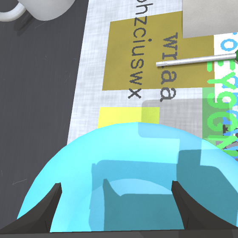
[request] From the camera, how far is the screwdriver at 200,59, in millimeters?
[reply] approximately 160 millimeters
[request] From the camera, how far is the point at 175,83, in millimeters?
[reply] approximately 170 millimeters
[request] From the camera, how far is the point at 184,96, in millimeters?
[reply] approximately 165 millimeters
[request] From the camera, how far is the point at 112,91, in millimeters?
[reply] approximately 187 millimeters
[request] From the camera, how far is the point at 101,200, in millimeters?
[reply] approximately 161 millimeters
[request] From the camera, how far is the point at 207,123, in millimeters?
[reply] approximately 154 millimeters
